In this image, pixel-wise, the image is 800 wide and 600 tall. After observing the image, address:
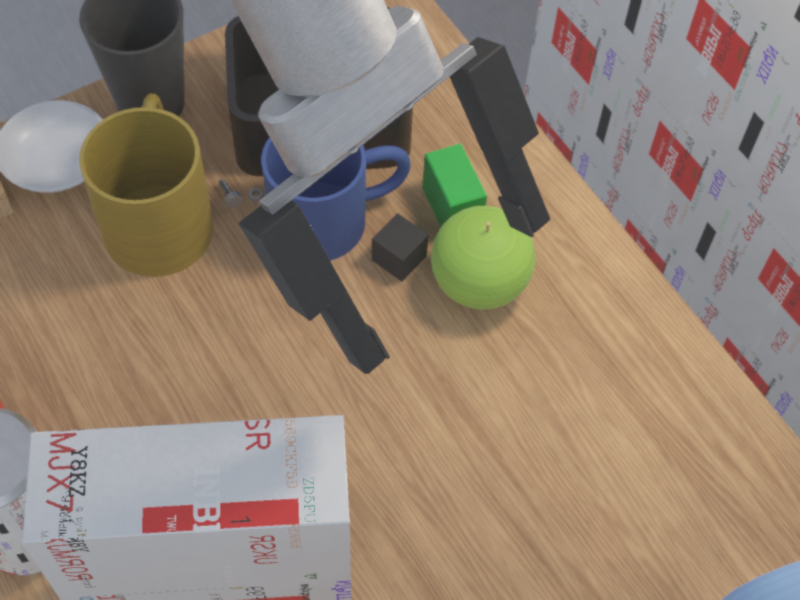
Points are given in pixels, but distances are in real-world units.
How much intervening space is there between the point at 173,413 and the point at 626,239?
0.36 meters

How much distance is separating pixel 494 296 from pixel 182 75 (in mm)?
305

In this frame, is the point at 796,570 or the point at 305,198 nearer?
the point at 796,570

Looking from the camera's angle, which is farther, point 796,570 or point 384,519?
point 384,519

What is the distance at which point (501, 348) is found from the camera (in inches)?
36.41

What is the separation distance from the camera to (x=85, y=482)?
2.154 ft

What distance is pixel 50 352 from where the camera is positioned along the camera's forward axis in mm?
913

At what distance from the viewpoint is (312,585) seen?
734mm

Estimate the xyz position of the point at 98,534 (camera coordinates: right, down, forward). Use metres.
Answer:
(-0.152, 0.118, 0.643)

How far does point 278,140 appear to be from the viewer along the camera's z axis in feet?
1.87

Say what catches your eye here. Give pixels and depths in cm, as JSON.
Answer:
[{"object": "box", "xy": [192, 511], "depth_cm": 65.0}, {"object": "cube", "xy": [399, 247], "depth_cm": 93.1}]

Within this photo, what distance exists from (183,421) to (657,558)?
1.103 feet

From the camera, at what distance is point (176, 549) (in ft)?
2.18

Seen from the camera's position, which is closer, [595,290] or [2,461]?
[2,461]

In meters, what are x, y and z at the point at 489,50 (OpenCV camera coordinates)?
(0.043, -0.120, 0.615)

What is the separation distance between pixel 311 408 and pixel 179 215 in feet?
0.54

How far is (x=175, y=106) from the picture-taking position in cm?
100.5

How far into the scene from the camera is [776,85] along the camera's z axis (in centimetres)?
104.9
